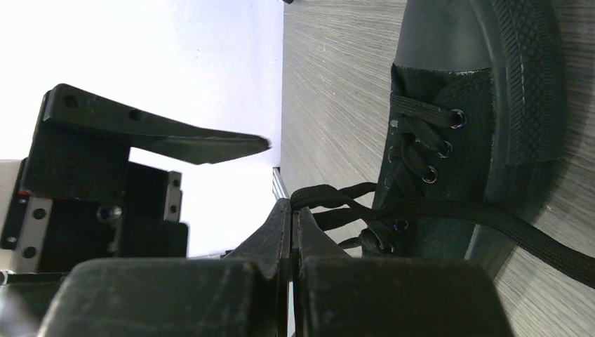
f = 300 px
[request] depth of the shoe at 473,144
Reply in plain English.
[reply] The camera is 13.4 centimeters from the shoe at 473,144.
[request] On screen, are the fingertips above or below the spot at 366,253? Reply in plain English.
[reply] The fingertips appear above the spot at 366,253 in the photo.
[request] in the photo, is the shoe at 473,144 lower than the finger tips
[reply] No.
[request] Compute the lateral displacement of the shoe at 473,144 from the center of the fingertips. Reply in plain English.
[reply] About 8.1 centimeters to the right.
